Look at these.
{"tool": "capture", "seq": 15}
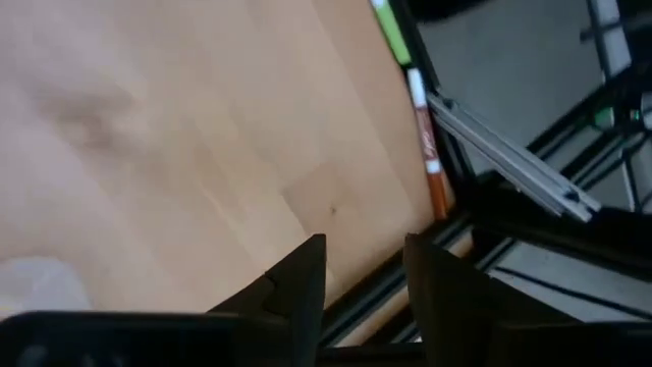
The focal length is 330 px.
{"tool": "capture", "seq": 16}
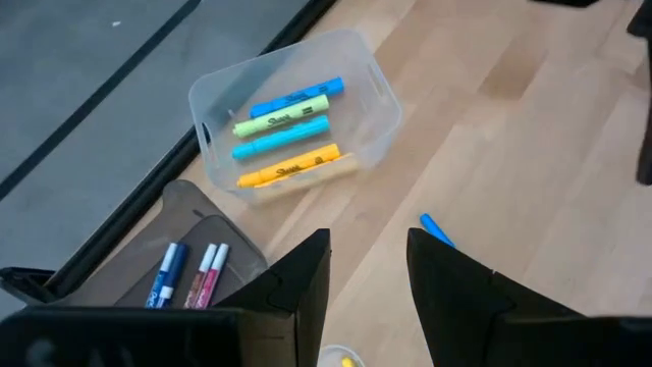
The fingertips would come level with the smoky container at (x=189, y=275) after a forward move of 0.207 m.
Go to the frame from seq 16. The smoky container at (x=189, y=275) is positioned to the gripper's left.
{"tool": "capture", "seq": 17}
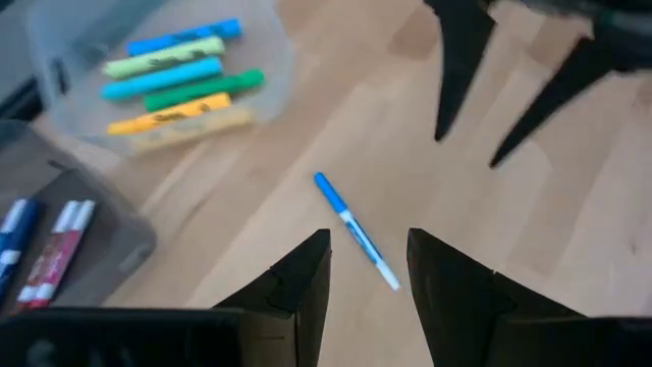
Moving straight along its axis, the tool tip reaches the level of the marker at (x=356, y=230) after 0.195 m.
